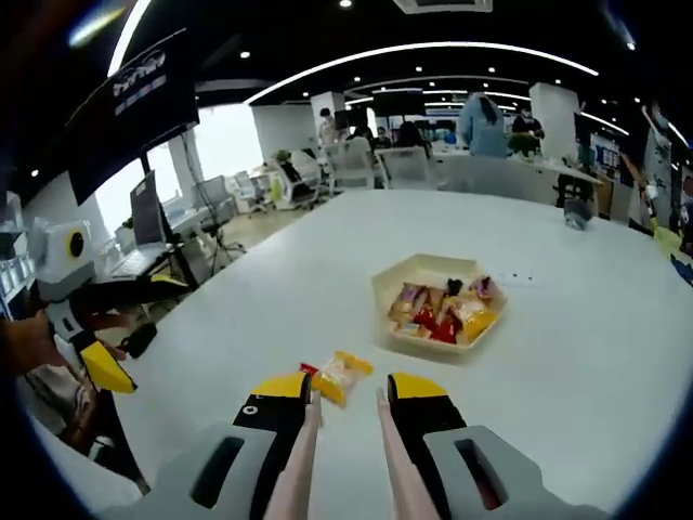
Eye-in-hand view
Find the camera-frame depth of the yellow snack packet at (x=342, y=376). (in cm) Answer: Approx. 24.2 cm.
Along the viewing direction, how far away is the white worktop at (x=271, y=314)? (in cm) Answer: Approx. 38.2 cm.
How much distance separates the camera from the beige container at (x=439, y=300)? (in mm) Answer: Approx. 318 mm.
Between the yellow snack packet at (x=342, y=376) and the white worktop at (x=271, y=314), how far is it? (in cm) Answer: Approx. 19.6 cm.
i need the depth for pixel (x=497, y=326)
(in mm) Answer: Approx. 275 mm.
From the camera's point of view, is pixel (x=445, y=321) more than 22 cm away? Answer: Yep.
